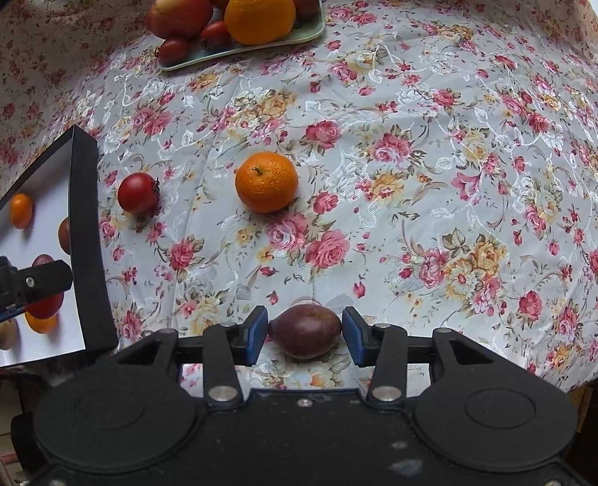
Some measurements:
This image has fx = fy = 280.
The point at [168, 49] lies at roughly 21.0cm from the camera.
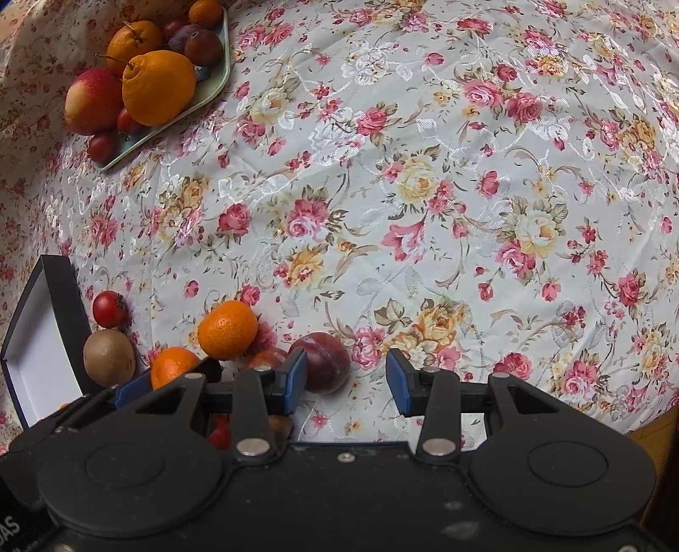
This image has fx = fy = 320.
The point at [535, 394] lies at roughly 7.2cm from the camera.
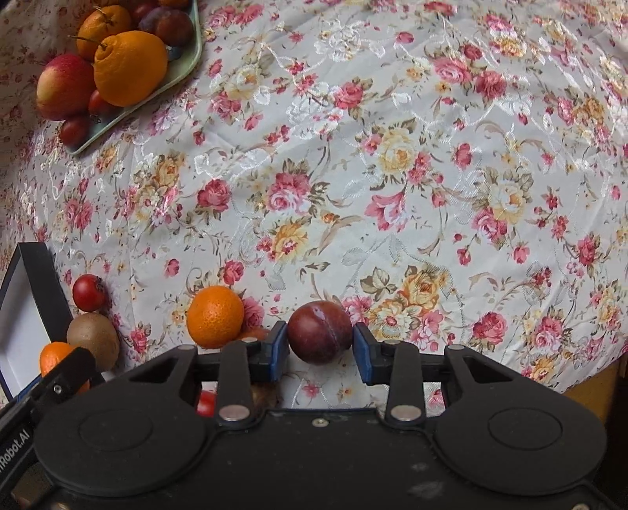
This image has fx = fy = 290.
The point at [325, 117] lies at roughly 17.7cm from the camera.
